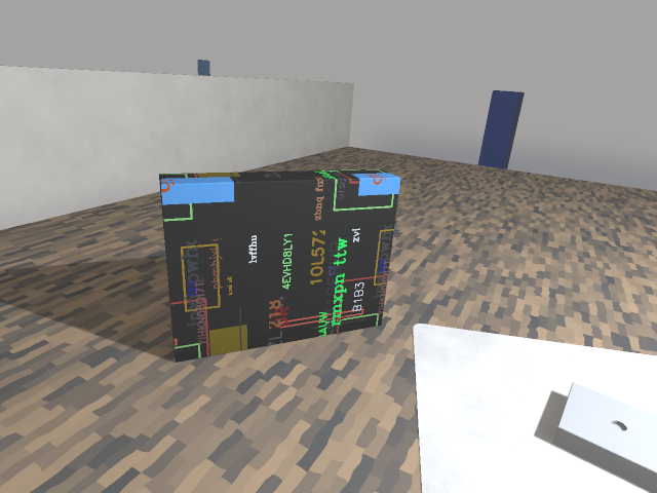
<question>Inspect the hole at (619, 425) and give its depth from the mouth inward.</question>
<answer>0.3 centimetres.</answer>
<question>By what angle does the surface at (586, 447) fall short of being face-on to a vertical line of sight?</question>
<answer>89°.</answer>
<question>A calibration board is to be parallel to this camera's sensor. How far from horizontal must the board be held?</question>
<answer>68°.</answer>
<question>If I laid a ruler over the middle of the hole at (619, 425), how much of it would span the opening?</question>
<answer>1.0 centimetres.</answer>
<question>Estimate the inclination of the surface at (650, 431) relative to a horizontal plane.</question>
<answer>0°.</answer>
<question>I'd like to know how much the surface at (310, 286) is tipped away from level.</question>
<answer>90°.</answer>
